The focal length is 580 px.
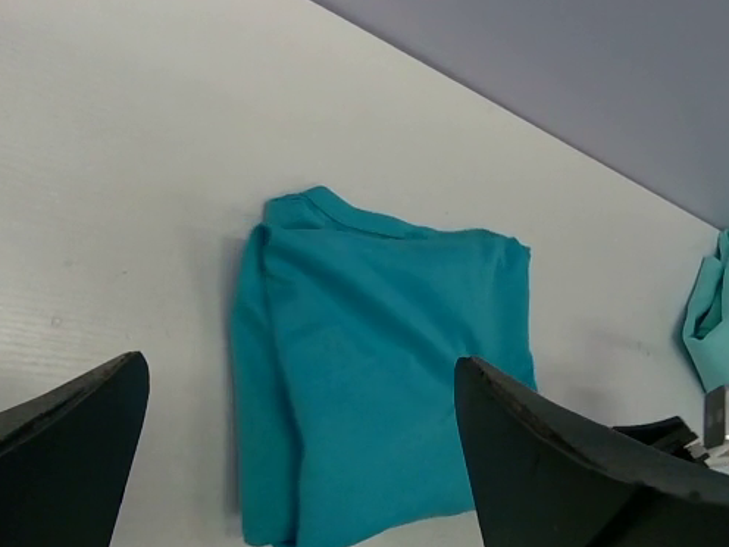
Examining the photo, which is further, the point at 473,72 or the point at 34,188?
the point at 473,72

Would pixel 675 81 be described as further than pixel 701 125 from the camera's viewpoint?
No

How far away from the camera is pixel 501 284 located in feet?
1.432

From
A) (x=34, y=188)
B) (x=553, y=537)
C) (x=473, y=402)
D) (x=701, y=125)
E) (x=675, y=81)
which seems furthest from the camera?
(x=701, y=125)

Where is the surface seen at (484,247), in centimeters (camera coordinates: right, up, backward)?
(8.5, 1.8, -42.4)

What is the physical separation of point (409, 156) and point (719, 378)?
0.423m

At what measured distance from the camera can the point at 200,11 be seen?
0.340m

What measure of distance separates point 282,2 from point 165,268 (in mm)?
196

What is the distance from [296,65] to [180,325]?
0.186m

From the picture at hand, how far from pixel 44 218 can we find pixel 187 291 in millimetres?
79

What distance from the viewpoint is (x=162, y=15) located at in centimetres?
32.5

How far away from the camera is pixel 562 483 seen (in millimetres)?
85

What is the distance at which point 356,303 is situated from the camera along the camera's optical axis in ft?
1.153

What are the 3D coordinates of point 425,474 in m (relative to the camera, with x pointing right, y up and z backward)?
(0.037, -0.124, -0.354)

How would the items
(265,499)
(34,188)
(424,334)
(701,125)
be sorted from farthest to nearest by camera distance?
(701,125) → (424,334) → (265,499) → (34,188)

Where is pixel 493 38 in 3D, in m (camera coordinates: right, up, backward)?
(0.090, 0.165, -0.421)

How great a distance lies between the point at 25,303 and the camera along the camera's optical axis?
0.258m

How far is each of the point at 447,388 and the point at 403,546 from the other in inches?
4.11

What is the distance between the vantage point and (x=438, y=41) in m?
0.429

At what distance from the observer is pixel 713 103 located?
476 mm

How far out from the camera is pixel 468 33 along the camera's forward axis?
418 mm

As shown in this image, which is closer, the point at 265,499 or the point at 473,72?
the point at 265,499

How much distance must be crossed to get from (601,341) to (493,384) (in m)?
0.453
